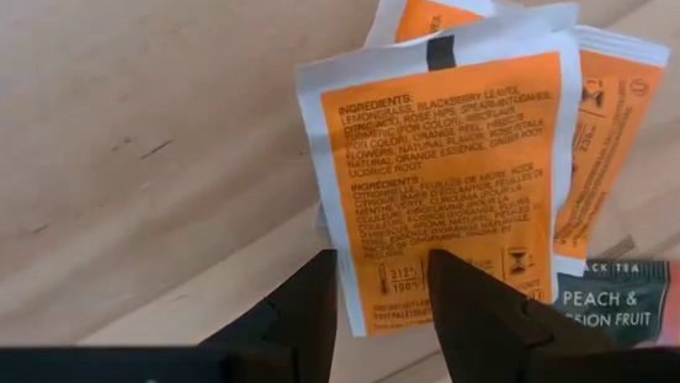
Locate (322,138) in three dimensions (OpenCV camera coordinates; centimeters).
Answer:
(-0.4, -1.3, 9.8)

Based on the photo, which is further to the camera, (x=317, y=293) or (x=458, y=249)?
(x=458, y=249)

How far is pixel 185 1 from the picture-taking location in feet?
0.313

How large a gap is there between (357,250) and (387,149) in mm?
28

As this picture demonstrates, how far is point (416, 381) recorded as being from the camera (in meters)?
0.121

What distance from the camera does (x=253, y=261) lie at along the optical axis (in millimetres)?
109

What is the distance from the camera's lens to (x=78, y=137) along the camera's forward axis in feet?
0.326

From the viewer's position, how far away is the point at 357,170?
99 mm

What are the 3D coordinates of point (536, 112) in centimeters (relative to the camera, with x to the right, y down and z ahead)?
(4.8, -1.9, 9.6)

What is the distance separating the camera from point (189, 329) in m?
0.111

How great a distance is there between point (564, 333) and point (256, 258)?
0.248ft

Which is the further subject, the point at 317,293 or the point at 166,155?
the point at 166,155

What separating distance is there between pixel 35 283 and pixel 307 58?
0.303ft

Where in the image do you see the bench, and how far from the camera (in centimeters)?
(113, 111), 9.9 centimeters

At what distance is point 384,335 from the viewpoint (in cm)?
11.7

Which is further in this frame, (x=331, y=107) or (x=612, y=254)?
(x=612, y=254)

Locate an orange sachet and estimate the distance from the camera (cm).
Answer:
[452, 177], 9.9 cm

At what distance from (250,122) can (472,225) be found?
0.063m

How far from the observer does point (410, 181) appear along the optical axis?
9.9 centimetres
